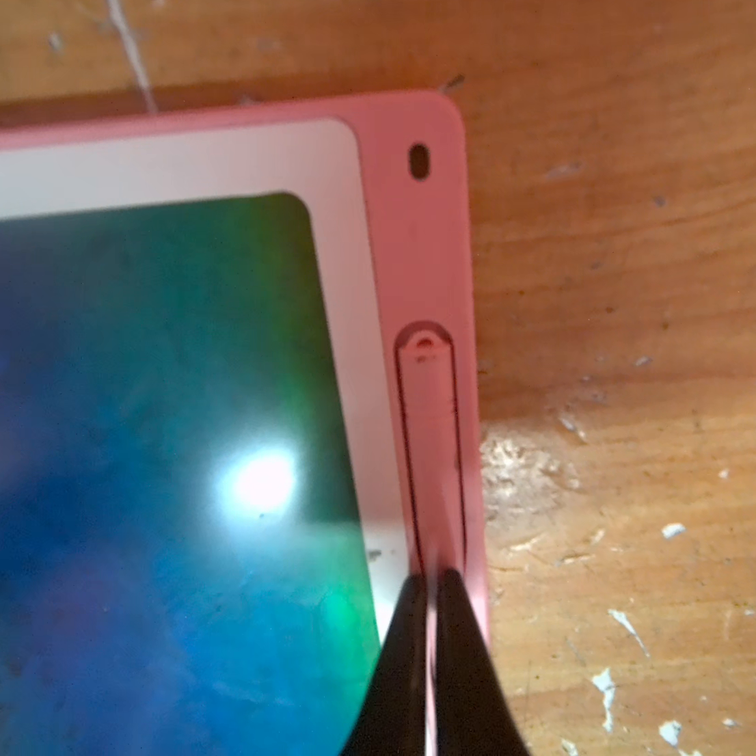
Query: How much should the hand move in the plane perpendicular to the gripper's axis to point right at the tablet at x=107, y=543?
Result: Left: 68 mm, then up: 11 mm.
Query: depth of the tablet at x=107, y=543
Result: About 94 mm.
